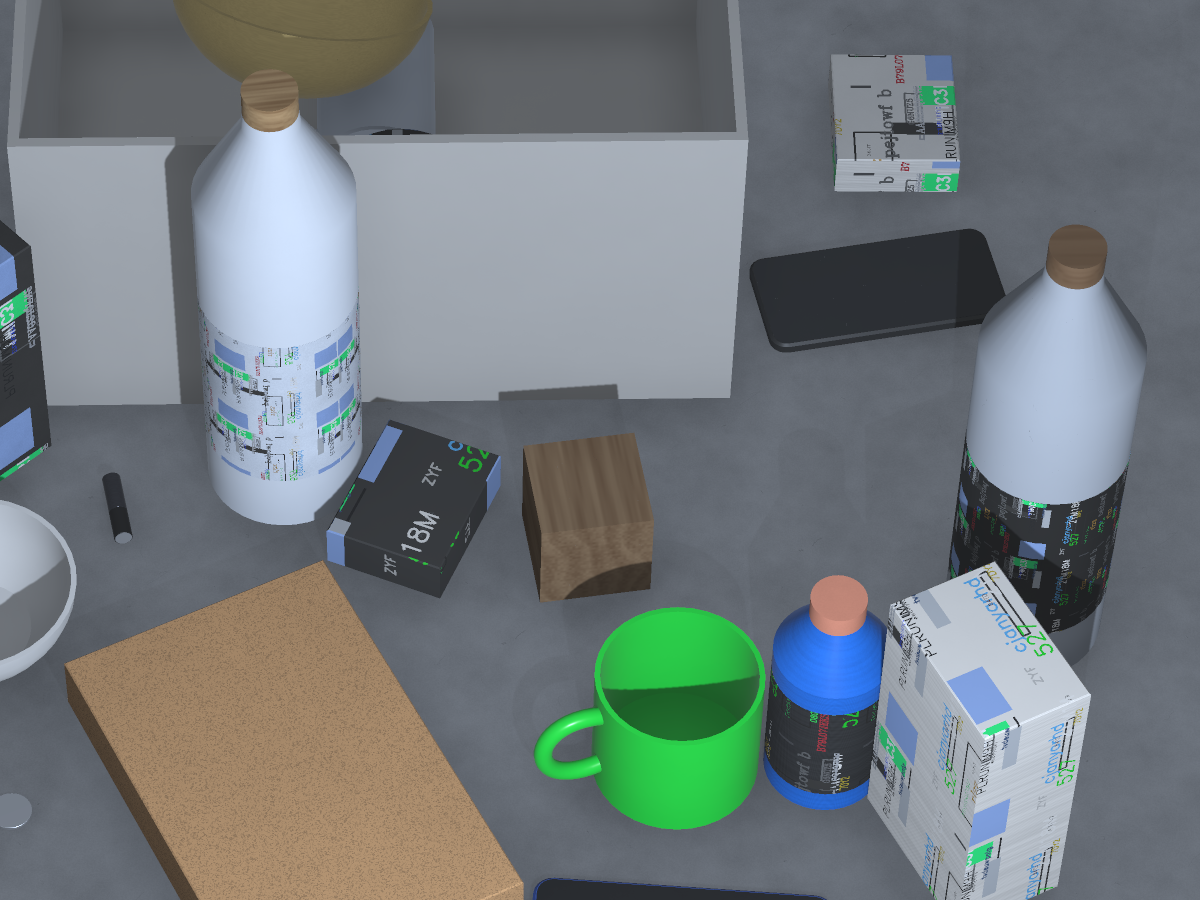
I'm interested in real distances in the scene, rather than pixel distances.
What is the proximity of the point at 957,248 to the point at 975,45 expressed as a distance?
175mm

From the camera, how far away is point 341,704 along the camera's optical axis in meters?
2.591

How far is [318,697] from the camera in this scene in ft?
8.508

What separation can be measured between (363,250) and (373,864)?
0.357 m

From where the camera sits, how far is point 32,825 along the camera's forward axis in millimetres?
2581

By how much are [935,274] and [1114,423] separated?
0.350 m

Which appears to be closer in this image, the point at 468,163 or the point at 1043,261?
the point at 468,163

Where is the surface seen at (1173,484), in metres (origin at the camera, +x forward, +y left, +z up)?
(2.747, -0.327, -0.020)

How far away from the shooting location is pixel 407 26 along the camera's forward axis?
2.827 m

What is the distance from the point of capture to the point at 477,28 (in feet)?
9.693

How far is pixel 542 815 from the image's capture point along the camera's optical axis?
2593mm

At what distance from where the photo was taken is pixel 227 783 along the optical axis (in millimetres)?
2557

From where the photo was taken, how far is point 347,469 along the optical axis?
8.875ft

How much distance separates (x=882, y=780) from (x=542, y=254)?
1.162ft

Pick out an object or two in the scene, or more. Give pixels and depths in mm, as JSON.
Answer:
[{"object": "box", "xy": [976, 740], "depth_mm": 2427}, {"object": "bottle", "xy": [278, 311], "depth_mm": 2569}]

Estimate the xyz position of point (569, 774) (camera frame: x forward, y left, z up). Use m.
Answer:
(2.582, 0.016, -0.174)

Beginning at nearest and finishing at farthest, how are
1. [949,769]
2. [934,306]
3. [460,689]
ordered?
[949,769]
[460,689]
[934,306]

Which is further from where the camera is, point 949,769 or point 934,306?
point 934,306
